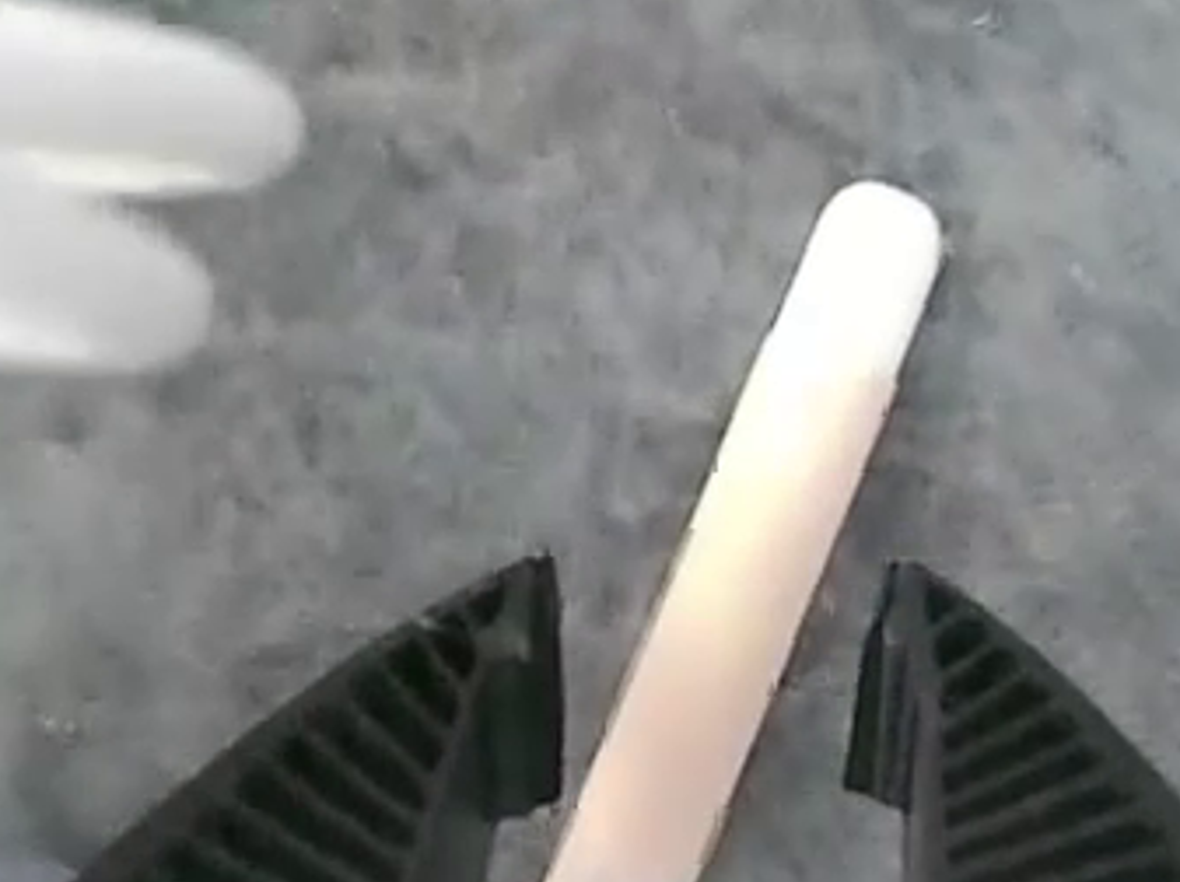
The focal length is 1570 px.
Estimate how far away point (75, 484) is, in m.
0.155
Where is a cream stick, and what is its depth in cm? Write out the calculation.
Pixel: (768, 505)
Edge pixels: (630, 666), (762, 722)
Size in the image = √((762 - 630)² + (722 - 666)²) = 143 px
Physical size ≈ 1.3 cm
Distance from the camera = focal length × physical size / size in the image = 1570 × 1.3 / 143 = 14.3 cm
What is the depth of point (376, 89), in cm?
15.6
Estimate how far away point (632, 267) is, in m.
0.151
